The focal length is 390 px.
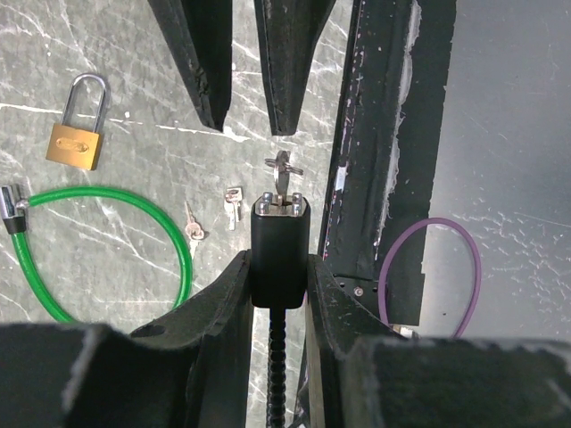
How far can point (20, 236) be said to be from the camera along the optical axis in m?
0.48

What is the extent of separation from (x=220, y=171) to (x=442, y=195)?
27.2 cm

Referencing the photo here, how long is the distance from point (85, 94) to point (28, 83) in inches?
2.84

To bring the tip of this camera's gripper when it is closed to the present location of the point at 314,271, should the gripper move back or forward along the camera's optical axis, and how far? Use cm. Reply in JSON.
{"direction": "back", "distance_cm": 3.0}

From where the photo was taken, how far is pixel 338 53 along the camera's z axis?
46.9 centimetres

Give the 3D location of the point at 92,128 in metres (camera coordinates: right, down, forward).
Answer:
(-0.236, -0.105, 0.480)

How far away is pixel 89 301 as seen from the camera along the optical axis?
0.48 meters

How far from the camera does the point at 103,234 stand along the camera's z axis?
48.2 centimetres

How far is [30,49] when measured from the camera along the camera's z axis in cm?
48.2

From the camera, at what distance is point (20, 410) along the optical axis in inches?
1.24

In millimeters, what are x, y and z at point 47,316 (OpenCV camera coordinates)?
(-296, 127, 486)

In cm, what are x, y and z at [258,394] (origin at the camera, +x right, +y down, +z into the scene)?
(-3.3, 22.5, 47.9)

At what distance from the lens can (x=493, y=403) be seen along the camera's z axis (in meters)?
0.03

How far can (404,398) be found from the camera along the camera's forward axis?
0.104ft

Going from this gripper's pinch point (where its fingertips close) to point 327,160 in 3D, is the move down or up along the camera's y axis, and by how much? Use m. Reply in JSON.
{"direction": "up", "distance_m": 0.085}

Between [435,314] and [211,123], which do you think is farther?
[435,314]

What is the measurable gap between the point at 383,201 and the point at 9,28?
50.6cm

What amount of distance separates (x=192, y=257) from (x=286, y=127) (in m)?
0.39

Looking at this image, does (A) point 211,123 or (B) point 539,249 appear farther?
(B) point 539,249

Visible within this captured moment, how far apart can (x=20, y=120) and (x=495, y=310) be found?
2.074 feet

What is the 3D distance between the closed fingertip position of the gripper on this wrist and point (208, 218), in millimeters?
341

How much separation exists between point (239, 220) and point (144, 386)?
42.7 cm

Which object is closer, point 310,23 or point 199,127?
point 310,23

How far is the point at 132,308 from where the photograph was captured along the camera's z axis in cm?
48.2

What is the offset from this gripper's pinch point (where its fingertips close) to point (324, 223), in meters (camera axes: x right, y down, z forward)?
(0.049, -0.007, 0.323)
